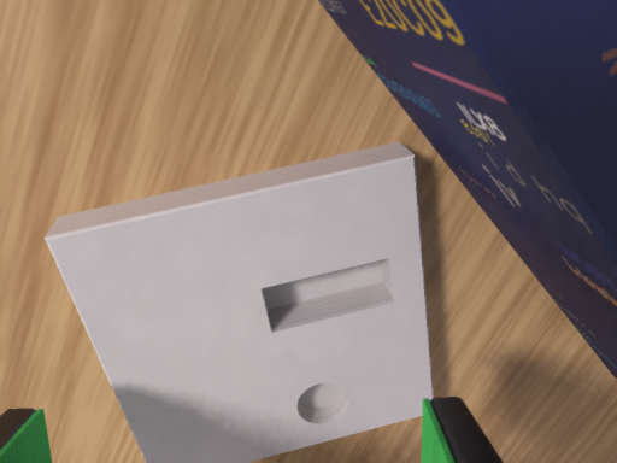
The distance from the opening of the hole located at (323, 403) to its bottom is 0.6 cm.
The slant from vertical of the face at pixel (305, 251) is 90°.
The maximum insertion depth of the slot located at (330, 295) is 0.9 cm.
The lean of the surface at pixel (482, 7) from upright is 90°.
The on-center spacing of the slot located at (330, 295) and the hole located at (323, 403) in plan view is 3.2 cm.
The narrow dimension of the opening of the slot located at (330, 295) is 1.2 cm.
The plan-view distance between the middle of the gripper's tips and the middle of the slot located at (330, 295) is 3.1 cm.
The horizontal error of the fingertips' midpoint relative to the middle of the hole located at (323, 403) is 2.5 cm.
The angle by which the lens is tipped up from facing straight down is 27°.
